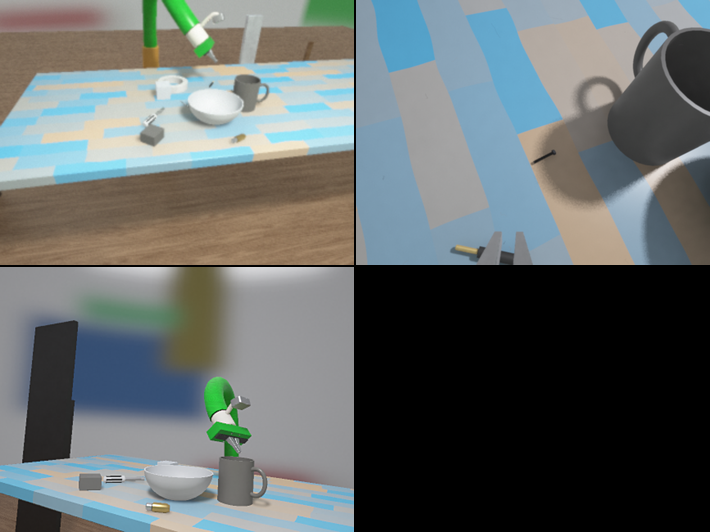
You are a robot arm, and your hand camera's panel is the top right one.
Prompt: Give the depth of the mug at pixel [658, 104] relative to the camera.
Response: Somewhere near 19.2 centimetres.

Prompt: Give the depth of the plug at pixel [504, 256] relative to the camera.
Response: Somewhere near 20.1 centimetres.

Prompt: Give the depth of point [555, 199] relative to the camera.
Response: Somewhere near 23.3 centimetres.

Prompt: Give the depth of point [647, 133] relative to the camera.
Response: Somewhere near 21.6 centimetres.

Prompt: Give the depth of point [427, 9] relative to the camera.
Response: Somewhere near 30.3 centimetres.

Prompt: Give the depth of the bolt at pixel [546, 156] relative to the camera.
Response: Somewhere near 24.4 centimetres.

